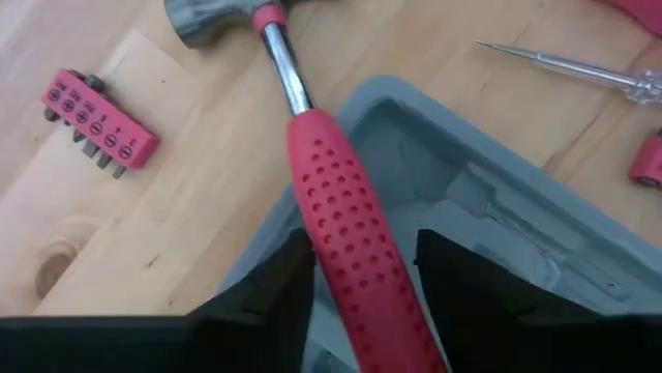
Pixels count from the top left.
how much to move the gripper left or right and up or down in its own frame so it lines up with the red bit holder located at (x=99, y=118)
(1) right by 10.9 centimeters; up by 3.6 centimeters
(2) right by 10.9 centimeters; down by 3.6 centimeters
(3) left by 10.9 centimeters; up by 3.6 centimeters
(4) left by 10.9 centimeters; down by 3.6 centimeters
(3)
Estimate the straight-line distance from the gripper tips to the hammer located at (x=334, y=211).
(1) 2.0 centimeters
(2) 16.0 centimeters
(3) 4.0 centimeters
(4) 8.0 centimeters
(1)
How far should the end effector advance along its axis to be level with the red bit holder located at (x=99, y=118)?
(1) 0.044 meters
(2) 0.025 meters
(1)
